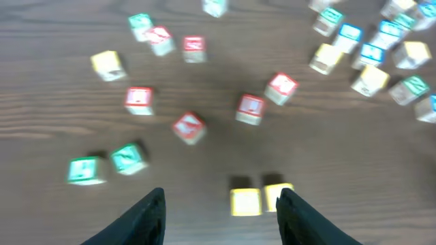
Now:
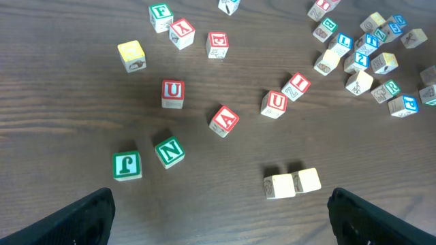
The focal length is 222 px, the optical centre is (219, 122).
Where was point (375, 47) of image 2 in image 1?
[395, 36]
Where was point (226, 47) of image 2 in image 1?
[202, 50]
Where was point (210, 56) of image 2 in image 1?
[187, 61]
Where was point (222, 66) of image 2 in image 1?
[200, 70]
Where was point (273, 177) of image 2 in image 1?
[233, 191]
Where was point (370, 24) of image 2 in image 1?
[393, 9]
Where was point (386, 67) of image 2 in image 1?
[412, 60]
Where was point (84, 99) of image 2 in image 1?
[64, 107]
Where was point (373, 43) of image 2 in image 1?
[393, 32]
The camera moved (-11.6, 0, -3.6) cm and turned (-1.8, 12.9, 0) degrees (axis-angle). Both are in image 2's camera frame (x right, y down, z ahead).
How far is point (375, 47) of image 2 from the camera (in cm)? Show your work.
Same point in image 1: (395, 36)
Lens distortion: small
With the camera's turn undone = (395, 36) rotated by (1.8, -12.9, 0) degrees = (326, 40)
Parallax in x = 326 - 375 = -49 px
Pixels from centre = 326 - 219 = 107 px
Depth = (focal length * move right - pixels from centre * move ahead) / parallax = (222 * (-11.6) - 107 * (-3.6)) / (-49) = (-2575.2 - (-385.2)) / (-49) = -2190 / (-49) = 44.7 cm
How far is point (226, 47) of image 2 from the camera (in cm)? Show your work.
Same point in image 1: (202, 50)
Lens distortion: small
With the camera's turn undone = (202, 50) rotated by (1.8, -12.9, 0) degrees = (149, 39)
Parallax in x = 149 - 226 = -77 px
Pixels from centre = 149 - 219 = -70 px
Depth = (focal length * move right - pixels from centre * move ahead) / parallax = (222 * (-11.6) - (-70) * (-3.6)) / (-77) = (-2575.2 - 252) / (-77) = -2827.2 / (-77) = 36.7 cm
